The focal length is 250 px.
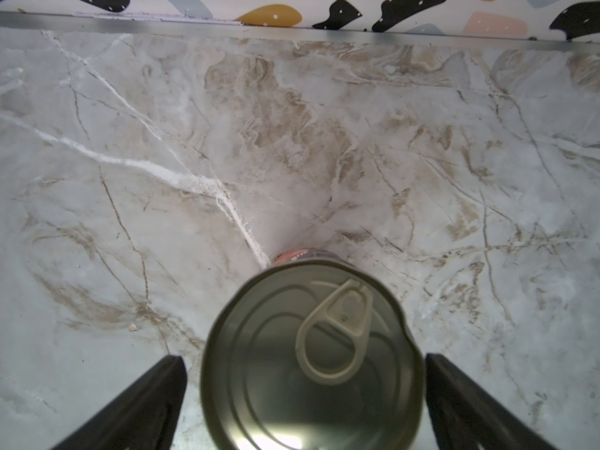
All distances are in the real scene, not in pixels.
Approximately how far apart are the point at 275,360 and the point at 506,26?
11.51 inches

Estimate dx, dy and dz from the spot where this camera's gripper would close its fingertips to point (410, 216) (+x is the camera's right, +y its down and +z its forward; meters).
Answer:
(0.082, -0.056, 0.097)

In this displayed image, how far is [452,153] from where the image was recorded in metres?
0.195

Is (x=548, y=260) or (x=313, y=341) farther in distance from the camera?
(x=548, y=260)

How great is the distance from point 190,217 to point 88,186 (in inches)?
3.17

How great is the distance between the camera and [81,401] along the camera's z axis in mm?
187

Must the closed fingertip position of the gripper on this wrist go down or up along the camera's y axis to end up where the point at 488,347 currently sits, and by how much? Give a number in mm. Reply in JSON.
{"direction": "down", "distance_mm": 35}

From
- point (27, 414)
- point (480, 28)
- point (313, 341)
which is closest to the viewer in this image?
point (313, 341)

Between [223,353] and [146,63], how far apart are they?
0.709 ft

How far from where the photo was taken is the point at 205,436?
0.607ft

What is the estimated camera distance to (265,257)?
19.1cm

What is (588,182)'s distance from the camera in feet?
0.634

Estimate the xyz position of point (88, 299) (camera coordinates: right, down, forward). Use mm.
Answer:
(-156, 51, 191)

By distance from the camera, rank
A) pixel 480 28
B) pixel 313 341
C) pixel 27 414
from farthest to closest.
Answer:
pixel 480 28
pixel 27 414
pixel 313 341

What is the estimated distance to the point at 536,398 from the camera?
0.609 ft

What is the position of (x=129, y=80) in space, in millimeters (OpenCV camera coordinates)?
(-132, -105, 199)

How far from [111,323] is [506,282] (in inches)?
11.69

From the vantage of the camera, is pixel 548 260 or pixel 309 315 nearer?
pixel 309 315

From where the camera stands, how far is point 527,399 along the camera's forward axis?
0.185 m

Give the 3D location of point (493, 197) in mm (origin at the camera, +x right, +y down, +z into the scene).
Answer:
(151, -20, 193)

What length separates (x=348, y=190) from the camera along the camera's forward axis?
0.193 m

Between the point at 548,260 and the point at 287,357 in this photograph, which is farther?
the point at 548,260

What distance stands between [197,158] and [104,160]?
2.77 inches

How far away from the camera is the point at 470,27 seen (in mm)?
208

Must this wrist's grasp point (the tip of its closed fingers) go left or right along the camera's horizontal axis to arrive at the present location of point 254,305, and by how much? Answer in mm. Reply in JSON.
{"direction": "left", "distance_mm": 18}

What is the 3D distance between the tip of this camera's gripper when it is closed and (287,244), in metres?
0.103

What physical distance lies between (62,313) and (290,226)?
178 mm
